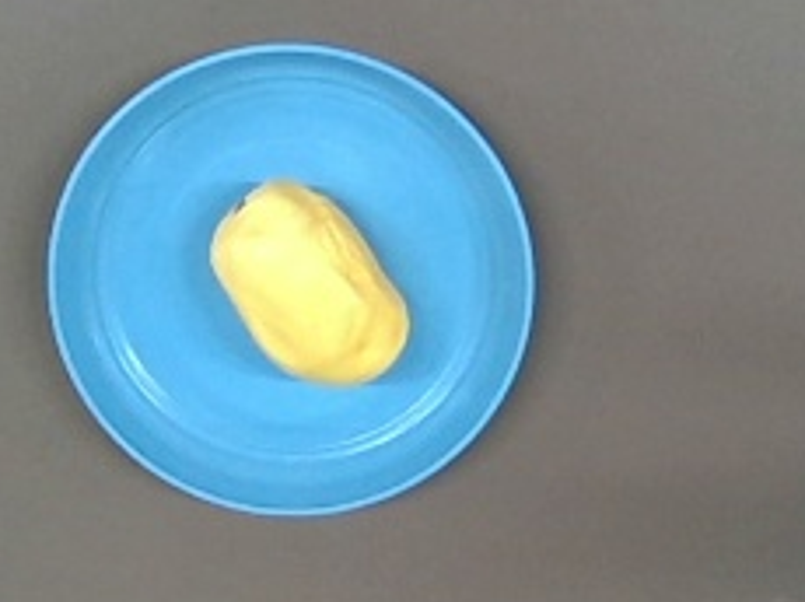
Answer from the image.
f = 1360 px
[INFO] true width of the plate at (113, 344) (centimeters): 20.1
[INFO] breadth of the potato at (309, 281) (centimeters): 5.6
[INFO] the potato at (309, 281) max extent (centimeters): 8.8
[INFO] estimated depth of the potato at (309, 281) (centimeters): 52.7
